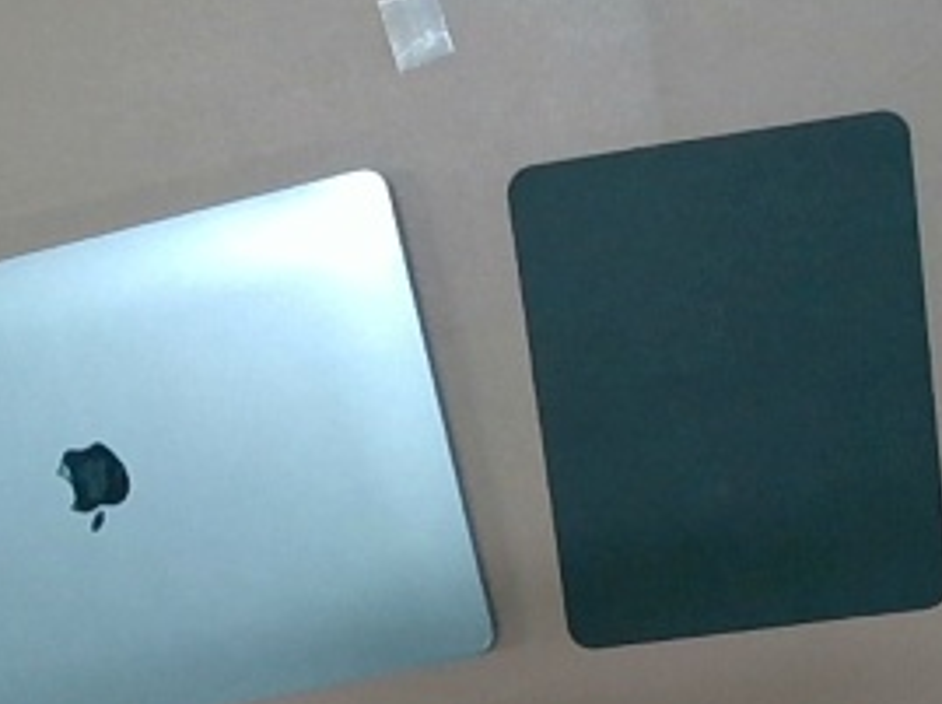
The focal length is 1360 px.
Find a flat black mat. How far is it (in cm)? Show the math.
Location: (730, 380)
Edge pixels: (705, 139), (772, 628)
Size in pixels = sqrt((772 - 705)^2 + (628 - 139)^2) = 494 px
Physical size ≈ 20.6 cm
Distance = focal length * physical size / size in pixels = 1360 * 20.6 / 494 = 56.7 cm
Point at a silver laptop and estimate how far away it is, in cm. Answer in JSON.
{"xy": [117, 471], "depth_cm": 58.2}
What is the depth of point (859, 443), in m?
0.563
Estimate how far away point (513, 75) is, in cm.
55.0
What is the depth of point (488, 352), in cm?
57.1
